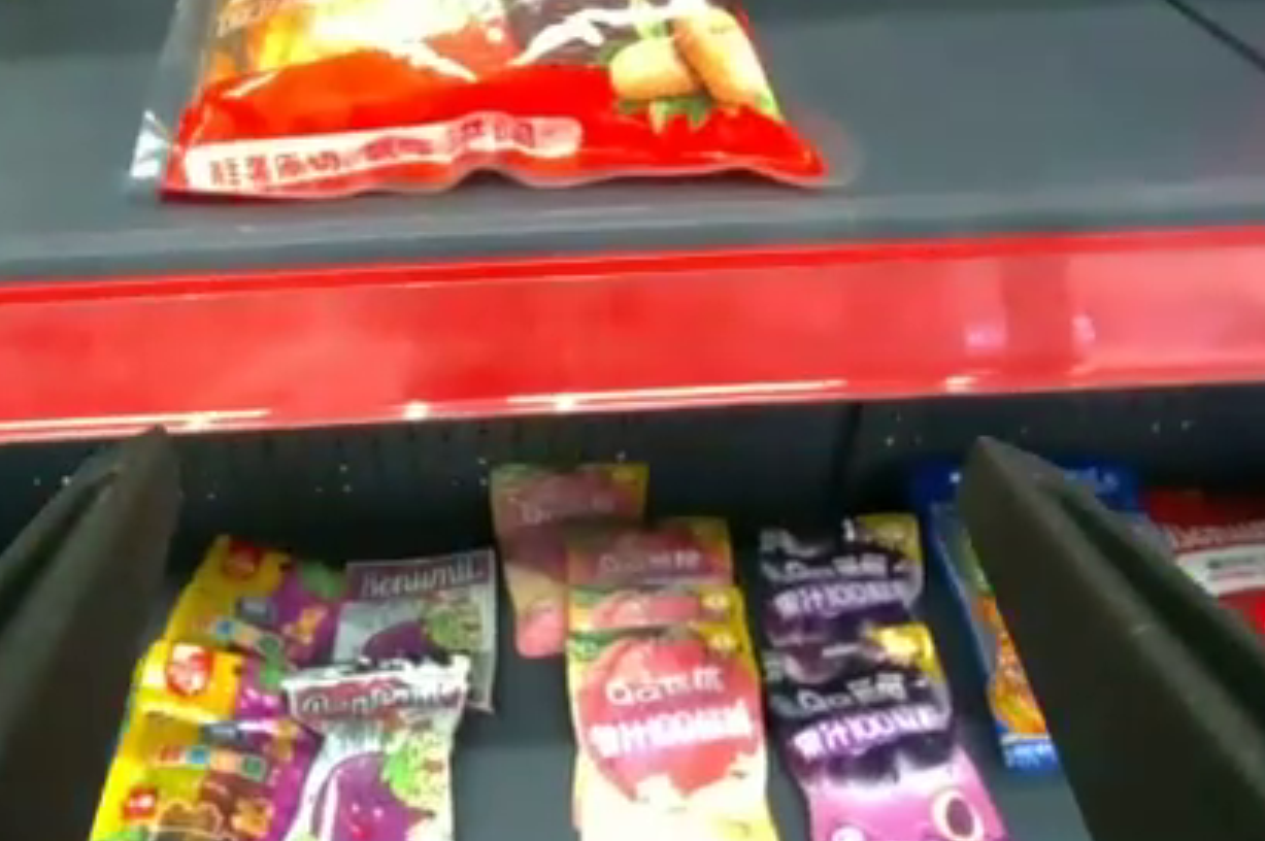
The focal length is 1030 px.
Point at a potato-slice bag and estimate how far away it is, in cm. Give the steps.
Location: (471, 69)
Edge pixels: (199, 71), (765, 71)
Apparent span = 765 - 199 = 566 px
Real span: about 15.3 cm
Depth = focal length * real span / apparent span = 1030 * 15.3 / 566 = 27.8 cm
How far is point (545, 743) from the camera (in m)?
0.620
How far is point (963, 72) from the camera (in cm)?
32.1
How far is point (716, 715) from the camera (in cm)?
59.6
